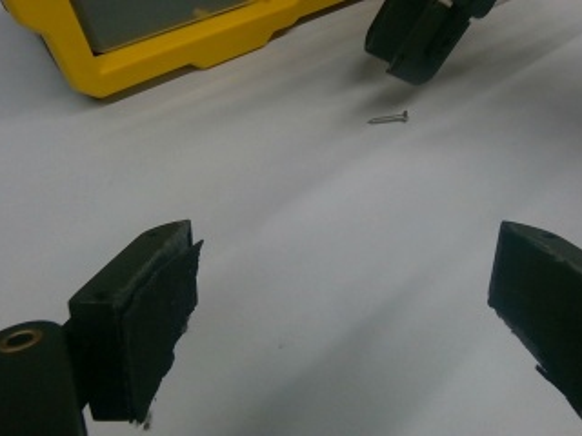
Give the depth of the surface at (341, 266) relative to the camera. No need to be exact. 8 inches
Given 10 inches, is the surface at (324, 202) nearer the camera than that? yep
the depth at the surface at (404, 33)? No need to be exact. 8 inches
